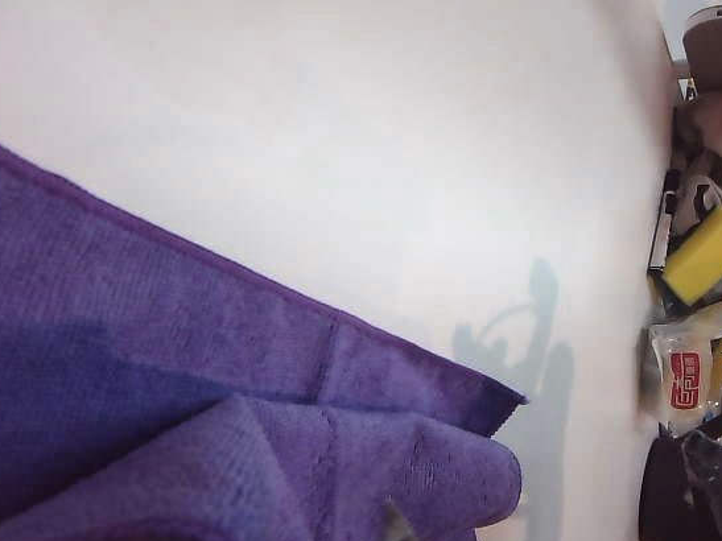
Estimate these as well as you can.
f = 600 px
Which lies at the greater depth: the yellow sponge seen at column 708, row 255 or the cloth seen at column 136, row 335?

yellow sponge

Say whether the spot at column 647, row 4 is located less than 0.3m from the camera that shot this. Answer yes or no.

No

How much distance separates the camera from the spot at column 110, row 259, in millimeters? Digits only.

160

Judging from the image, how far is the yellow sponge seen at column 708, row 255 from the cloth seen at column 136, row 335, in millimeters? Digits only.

706

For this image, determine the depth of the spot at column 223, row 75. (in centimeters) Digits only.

19.2

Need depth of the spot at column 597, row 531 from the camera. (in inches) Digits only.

23.6

